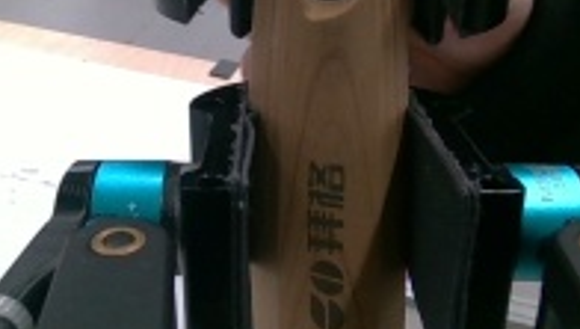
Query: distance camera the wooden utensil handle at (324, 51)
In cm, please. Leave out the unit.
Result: 7.8
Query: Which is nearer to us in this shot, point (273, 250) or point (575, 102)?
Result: point (273, 250)
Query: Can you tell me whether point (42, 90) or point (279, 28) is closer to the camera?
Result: point (279, 28)
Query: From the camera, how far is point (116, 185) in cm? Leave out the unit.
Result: 8.1
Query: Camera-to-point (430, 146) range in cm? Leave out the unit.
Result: 8.0
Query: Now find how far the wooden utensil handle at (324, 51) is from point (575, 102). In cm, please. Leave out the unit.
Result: 18.6
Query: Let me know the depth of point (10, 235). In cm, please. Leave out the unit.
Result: 34.9
